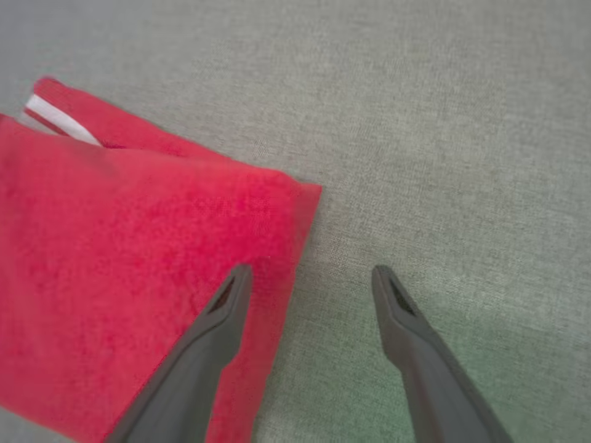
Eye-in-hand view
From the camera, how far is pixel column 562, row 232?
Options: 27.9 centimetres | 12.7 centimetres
12.7 centimetres

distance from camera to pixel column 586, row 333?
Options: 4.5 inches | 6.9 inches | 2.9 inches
4.5 inches

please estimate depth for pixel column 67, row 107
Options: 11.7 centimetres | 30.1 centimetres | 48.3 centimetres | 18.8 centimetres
18.8 centimetres

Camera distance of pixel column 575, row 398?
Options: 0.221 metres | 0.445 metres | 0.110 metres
0.110 metres

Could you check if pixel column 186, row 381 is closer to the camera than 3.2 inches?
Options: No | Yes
Yes

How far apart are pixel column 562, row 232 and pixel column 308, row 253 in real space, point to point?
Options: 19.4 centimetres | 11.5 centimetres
11.5 centimetres

